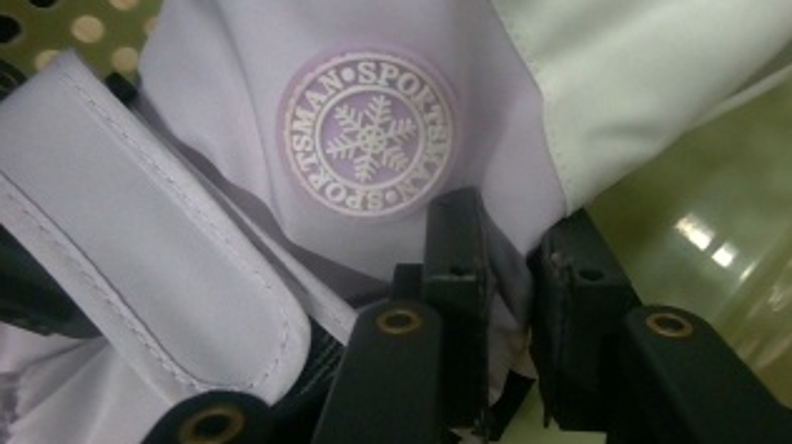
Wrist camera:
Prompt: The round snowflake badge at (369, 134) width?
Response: about 3 cm

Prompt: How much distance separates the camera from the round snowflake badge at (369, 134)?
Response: about 9 cm

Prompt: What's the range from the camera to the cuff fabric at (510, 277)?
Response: about 10 cm

